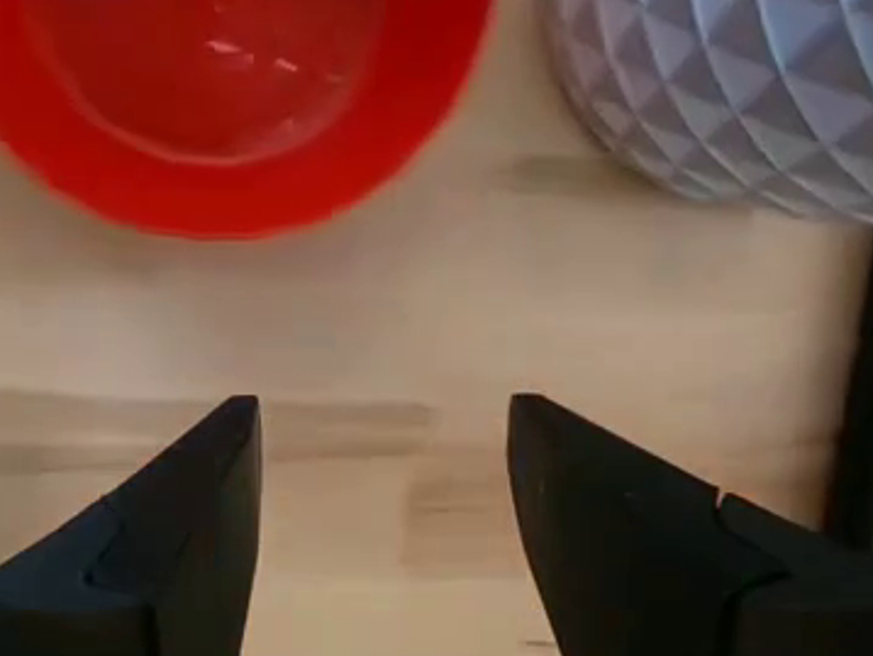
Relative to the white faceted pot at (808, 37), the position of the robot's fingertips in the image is lower.
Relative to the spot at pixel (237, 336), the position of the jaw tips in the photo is lower.
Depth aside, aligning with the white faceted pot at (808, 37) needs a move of 7.1 cm right and 5.1 cm up.
